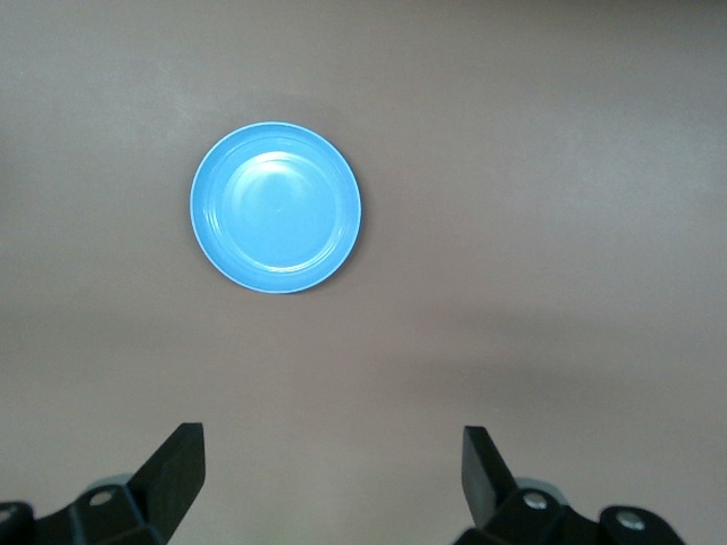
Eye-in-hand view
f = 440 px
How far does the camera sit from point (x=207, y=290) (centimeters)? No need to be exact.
~55cm.
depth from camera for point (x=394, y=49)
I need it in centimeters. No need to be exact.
~51cm.
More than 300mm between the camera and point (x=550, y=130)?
Yes.
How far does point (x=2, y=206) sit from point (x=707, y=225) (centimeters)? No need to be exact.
~87cm.
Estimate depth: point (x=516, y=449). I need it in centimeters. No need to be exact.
~60cm.
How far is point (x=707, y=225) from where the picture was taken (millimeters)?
~552mm.
